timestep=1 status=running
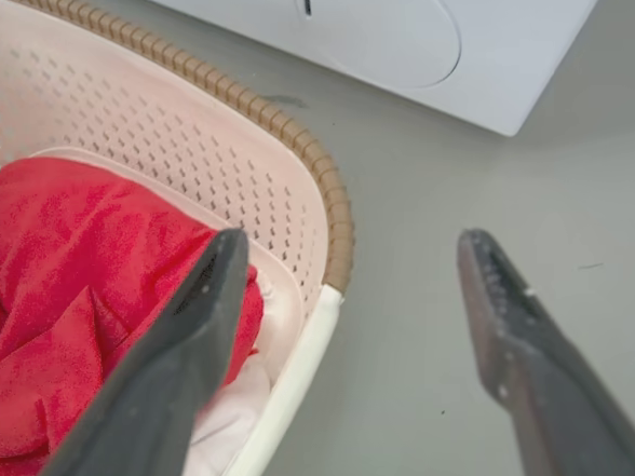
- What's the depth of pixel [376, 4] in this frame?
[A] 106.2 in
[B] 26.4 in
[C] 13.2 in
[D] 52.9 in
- [C]
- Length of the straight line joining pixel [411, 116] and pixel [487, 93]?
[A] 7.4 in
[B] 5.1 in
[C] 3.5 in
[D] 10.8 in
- [C]
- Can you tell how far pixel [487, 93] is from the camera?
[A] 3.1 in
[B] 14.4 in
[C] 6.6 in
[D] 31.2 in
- [B]
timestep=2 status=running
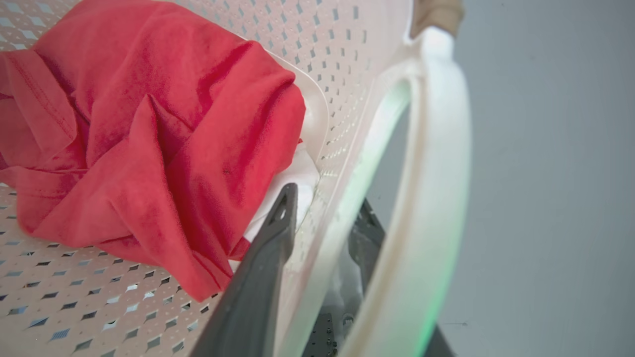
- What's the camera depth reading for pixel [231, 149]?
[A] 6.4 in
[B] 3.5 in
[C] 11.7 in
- [A]
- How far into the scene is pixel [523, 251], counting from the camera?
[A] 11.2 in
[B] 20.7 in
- [A]
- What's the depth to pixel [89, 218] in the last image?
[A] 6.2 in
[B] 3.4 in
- [A]
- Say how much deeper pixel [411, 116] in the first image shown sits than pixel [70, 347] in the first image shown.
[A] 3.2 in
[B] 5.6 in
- [B]
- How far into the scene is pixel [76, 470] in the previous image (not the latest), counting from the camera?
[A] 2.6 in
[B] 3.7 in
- [A]
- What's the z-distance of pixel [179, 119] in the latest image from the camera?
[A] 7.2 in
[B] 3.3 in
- [A]
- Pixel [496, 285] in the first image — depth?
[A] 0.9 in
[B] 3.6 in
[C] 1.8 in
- [B]
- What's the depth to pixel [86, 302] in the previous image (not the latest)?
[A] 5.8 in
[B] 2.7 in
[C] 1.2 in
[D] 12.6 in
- [D]
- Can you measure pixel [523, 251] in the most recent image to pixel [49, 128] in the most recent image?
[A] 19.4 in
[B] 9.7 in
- [A]
